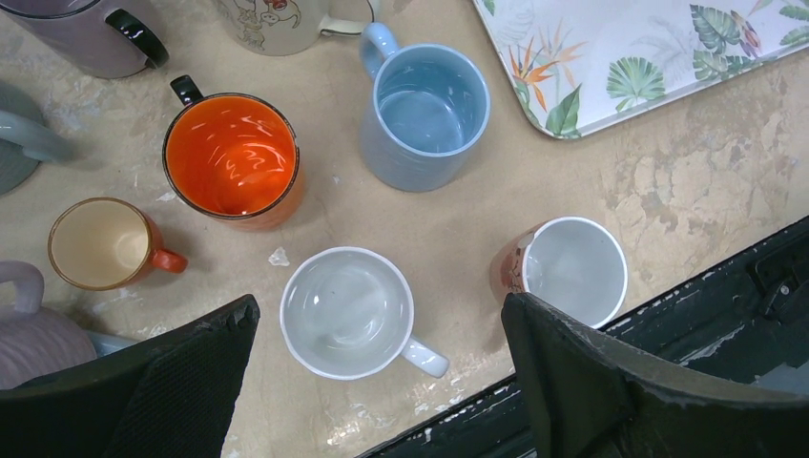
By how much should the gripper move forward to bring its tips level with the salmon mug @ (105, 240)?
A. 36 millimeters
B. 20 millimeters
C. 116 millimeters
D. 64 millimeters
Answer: C.
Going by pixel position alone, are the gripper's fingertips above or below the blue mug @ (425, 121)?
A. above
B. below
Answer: B.
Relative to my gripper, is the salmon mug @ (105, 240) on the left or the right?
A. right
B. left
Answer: B.
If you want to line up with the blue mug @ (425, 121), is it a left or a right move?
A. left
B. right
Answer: B.
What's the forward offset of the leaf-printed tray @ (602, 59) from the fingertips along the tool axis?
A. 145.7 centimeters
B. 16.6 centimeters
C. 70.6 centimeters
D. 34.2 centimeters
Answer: D.
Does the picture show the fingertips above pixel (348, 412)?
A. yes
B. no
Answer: A.
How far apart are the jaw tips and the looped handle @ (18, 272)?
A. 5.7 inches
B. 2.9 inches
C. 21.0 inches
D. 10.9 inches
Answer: D.
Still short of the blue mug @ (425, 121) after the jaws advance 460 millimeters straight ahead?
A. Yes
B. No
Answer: B.
